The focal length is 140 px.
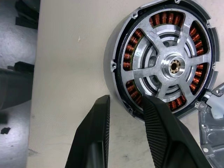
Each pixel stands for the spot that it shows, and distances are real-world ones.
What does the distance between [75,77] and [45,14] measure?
50 mm

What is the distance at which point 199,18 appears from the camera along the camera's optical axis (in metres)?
0.108

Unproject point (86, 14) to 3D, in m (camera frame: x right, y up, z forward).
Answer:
(-0.018, 0.055, 0.108)

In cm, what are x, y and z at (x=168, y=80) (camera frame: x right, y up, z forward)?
(4.4, 0.4, 10.5)

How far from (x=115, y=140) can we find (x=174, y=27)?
10.8cm

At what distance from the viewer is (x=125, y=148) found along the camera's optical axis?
0.134 meters

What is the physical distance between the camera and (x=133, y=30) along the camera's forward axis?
0.098 metres

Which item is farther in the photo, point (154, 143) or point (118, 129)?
point (118, 129)

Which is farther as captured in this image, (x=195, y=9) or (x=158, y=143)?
(x=195, y=9)

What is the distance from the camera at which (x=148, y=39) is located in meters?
0.101

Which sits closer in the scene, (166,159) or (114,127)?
(166,159)

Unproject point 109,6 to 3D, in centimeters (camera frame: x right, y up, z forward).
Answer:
(0.0, 6.4, 11.2)

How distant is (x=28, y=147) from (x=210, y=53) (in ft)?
0.556

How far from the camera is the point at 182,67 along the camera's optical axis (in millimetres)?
105

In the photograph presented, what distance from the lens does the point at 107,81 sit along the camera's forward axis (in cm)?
11.9

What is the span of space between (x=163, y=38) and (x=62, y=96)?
91mm

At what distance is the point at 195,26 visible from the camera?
0.112 metres

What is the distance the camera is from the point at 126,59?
0.104 meters

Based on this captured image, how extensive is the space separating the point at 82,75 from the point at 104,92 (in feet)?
0.078

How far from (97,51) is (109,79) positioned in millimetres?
25

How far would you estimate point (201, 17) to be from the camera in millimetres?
109
